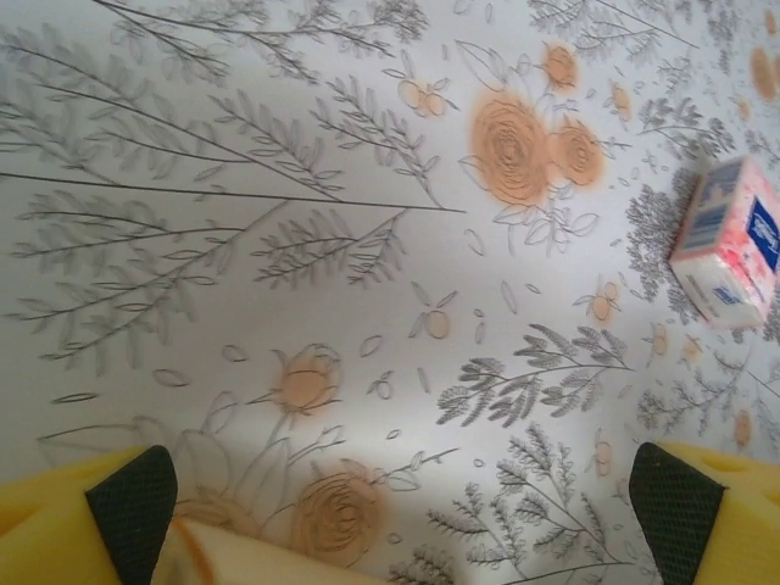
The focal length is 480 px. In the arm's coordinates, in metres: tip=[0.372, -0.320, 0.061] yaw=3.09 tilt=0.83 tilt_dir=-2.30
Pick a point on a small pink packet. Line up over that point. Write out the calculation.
Small pink packet: at (728, 241)
Where the gripper would land: (314, 441)
Gap right in the picture ≈ 0.192 m
Gap up in the picture ≈ 0.075 m
Picture right, in the arm's axes = (cos(yaw), sin(yaw)) = (cos(3.09), sin(3.09)) = (-0.999, 0.052)
Picture up, in the arm's axes = (-sin(yaw), cos(yaw)) = (-0.052, -0.999)
Move = gap right × picture right + gap up × picture up = 0.192 × (-0.999, 0.052) + 0.075 × (-0.052, -0.999) = (-0.196, -0.065) m
Goal = tip + move = (0.372, -0.320) + (-0.196, -0.065) = (0.176, -0.385) m
Length of the move = √((-0.196)² + (-0.065)²) = 0.206 m
Already lined up (within 0.02 m)? 0.206 ≥ 0.02, so no
